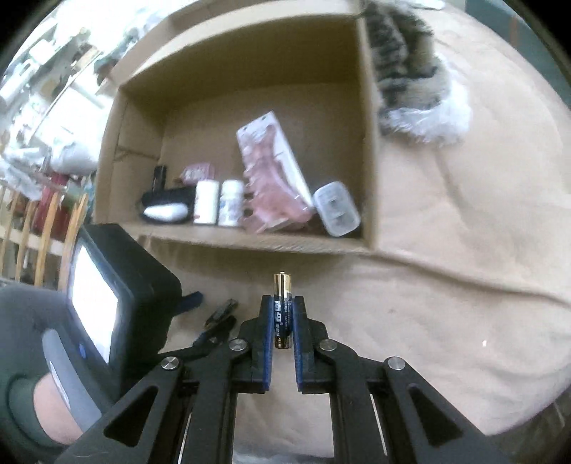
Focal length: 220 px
What's the range from the camera to the surface at <304, 104>?
8.0 inches
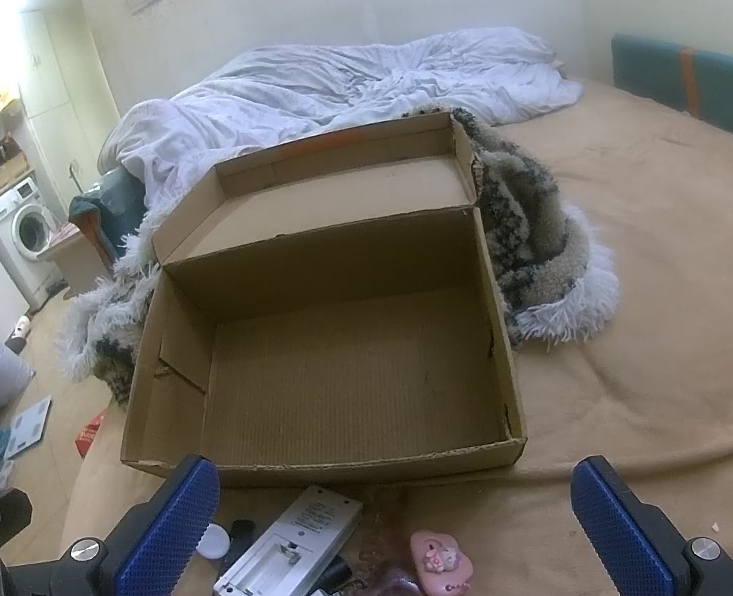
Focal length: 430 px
What's the range from the camera to the surface at <381, 118>?
40.2 inches
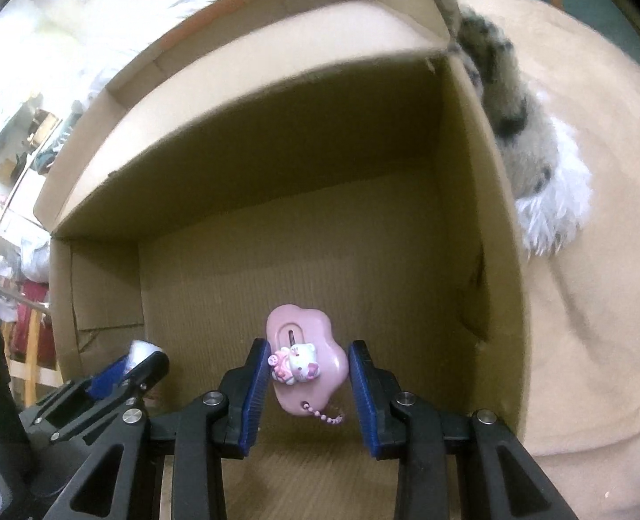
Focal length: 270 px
What's the range from the camera to the surface at <381, 481>?
4.2 inches
